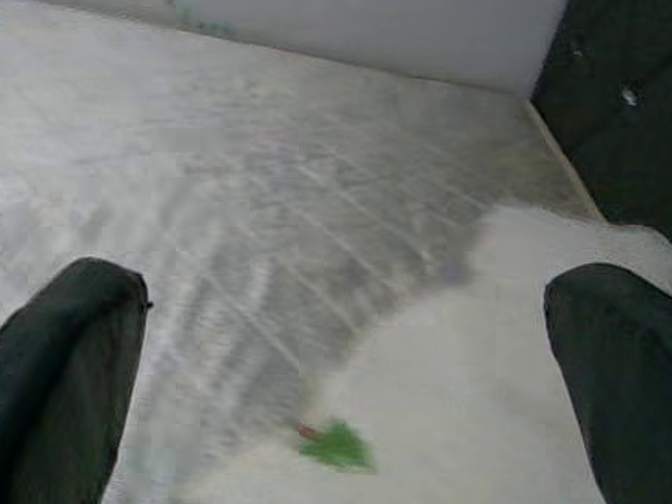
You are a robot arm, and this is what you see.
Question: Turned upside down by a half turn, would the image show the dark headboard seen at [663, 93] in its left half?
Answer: Yes.

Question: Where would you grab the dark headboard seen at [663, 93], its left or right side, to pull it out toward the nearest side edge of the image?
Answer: Right.

